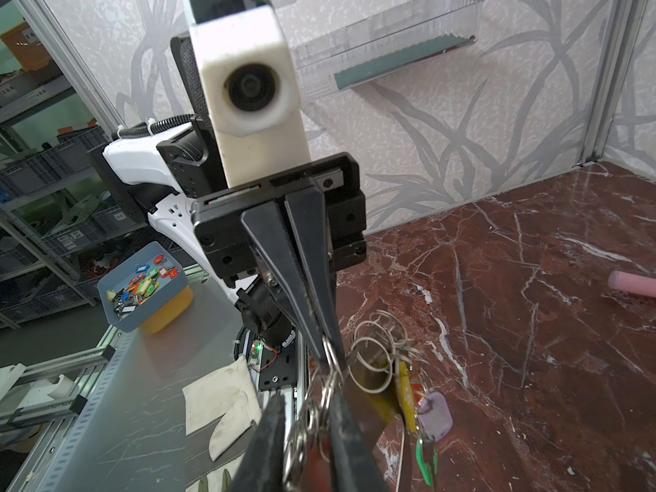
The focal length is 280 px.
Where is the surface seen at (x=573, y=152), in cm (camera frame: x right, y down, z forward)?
(59.3, -21.4, 73.6)

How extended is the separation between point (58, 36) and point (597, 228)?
1.055 metres

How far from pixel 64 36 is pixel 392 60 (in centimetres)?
62.8

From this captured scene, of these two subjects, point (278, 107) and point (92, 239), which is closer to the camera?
point (278, 107)

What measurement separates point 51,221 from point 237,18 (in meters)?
3.248

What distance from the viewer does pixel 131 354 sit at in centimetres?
63.1

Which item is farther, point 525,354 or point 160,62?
point 160,62

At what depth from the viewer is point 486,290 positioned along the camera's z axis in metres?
0.509

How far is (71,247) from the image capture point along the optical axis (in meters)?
2.029

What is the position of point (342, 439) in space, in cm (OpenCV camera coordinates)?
(0.3, 4.6, 7.1)

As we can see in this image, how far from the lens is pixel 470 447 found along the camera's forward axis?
0.355 metres

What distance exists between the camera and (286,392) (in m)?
0.465

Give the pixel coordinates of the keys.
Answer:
[435, 415]

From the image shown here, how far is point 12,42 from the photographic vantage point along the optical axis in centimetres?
135.3

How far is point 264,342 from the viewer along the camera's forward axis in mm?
538

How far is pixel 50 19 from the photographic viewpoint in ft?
1.564

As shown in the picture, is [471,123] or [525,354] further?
[471,123]

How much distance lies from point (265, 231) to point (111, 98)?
0.686 metres
